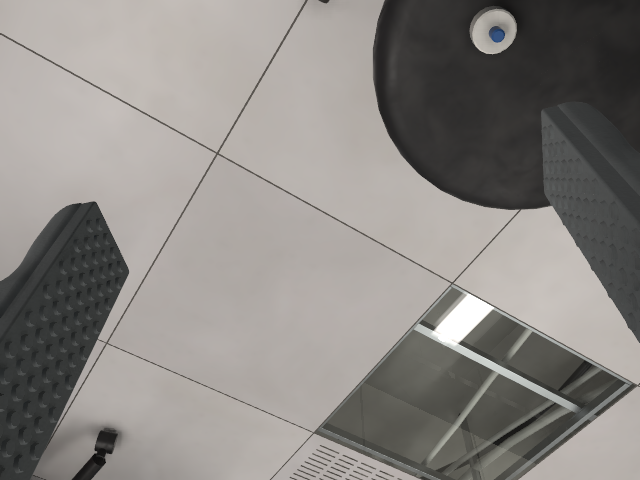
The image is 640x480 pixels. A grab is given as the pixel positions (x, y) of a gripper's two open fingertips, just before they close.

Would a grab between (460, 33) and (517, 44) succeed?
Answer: Yes

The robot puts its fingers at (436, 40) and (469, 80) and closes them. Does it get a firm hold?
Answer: No

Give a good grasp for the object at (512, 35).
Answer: [[466, 54], [519, 2]]

